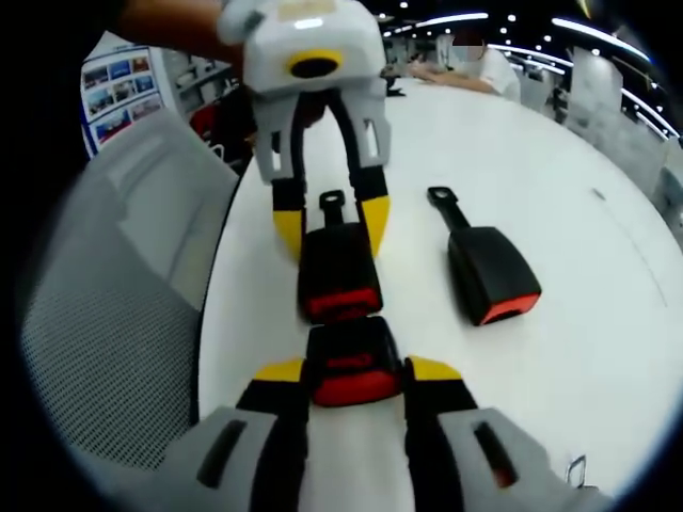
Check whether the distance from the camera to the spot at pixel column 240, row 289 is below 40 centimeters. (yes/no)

Yes

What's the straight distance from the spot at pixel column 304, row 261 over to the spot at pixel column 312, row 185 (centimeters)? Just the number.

15.4

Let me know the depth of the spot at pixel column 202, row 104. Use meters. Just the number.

1.549

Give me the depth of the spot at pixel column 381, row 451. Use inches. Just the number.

3.6

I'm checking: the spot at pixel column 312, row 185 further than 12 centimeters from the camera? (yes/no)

Yes

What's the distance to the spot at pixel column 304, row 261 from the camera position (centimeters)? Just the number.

15.1

